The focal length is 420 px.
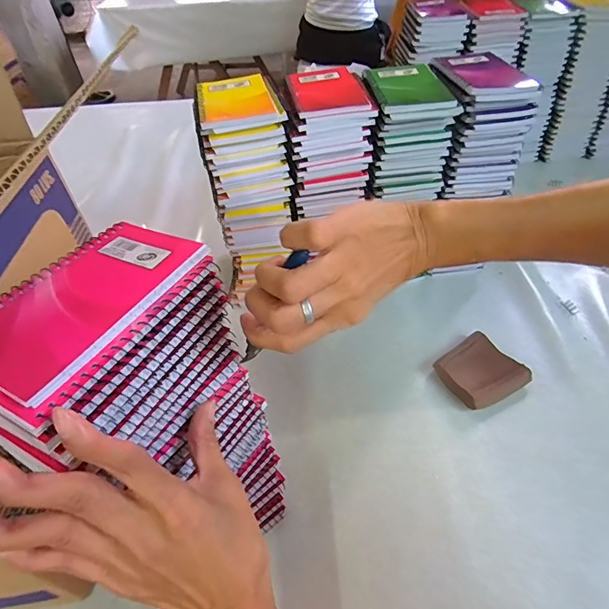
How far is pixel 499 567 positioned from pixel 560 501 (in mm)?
96

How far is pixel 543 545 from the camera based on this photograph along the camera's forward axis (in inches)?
15.47

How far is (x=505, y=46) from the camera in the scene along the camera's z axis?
2.315 ft

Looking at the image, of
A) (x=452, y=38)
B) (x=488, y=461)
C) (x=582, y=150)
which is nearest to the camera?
(x=488, y=461)

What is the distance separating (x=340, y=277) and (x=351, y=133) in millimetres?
287

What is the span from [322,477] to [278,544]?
7.6 centimetres

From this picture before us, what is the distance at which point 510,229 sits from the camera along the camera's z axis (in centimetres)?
27.1

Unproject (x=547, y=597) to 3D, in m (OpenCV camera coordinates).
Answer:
(0.210, 0.252, 0.365)

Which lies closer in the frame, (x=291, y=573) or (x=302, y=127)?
(x=291, y=573)

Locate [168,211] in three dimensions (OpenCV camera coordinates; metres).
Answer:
(-0.279, -0.193, 0.879)

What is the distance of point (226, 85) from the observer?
0.522 metres

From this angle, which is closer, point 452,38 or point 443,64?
point 443,64

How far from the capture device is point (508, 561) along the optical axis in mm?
387

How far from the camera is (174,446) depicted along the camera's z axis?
290 millimetres

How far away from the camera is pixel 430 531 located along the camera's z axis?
41.1 centimetres

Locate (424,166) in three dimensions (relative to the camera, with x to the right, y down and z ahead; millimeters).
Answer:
(150, -172, 510)

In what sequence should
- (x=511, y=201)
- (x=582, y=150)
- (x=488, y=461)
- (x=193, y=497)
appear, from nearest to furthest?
(x=193, y=497) → (x=511, y=201) → (x=488, y=461) → (x=582, y=150)

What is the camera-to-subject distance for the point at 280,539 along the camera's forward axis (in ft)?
1.360

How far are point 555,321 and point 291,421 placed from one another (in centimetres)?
39.9

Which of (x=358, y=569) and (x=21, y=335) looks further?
(x=358, y=569)

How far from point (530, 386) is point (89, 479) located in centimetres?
47.7

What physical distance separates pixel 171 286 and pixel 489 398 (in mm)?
386

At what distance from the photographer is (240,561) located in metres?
0.249
